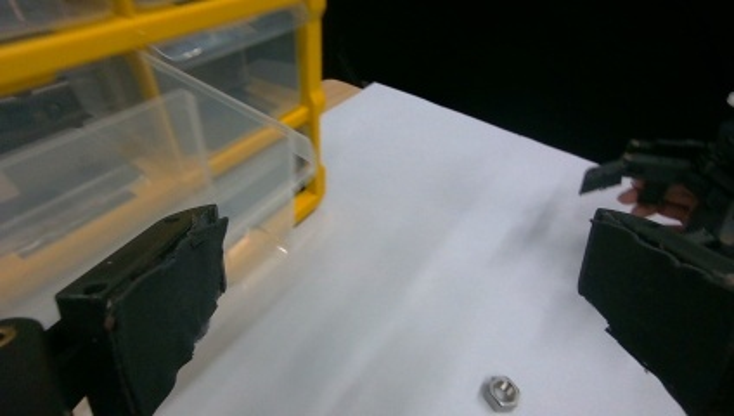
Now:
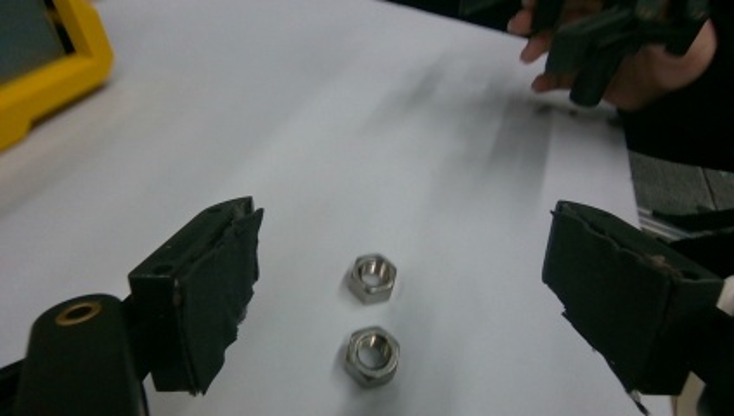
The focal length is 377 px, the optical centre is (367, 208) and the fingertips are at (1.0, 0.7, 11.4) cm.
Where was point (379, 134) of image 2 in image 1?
[504, 267]
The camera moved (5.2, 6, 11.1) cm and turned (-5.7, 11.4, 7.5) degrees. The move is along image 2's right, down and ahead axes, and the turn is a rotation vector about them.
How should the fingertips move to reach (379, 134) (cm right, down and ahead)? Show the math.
Match in image 1: (504, 267)
Lens distortion: small
Without the rotation = (504, 267) rotated by (5.7, -11.4, -7.5) degrees = (427, 215)
Disparity in y = 215 − 134 = 81 px
Pixels from centre = 215 − 208 = 7 px
Depth = (focal length × move down − pixels from centre × move ahead) ÷ disparity = (377 × 6 − 7 × 11.1) ÷ 81 = (2262 − 77.7) ÷ 81 = 2184.3 ÷ 81 = 27.0 cm
Right of the camera = (x − centre x) × depth ÷ focal length = (379 − 367) × 27.0 ÷ 377 = 0.9 cm
Down from the camera = (y − centre y) × depth ÷ focal length = (134 − 208) × 27.0 ÷ 377 = -5.3 cm
Offset = (right, down, depth) − fingertips = (0.9, -5.3, 27.0) − (1.0, 0.7, 11.4) = (-0.1, -6.0, 15.6) cm
Would closing now pinch that exact spot? no
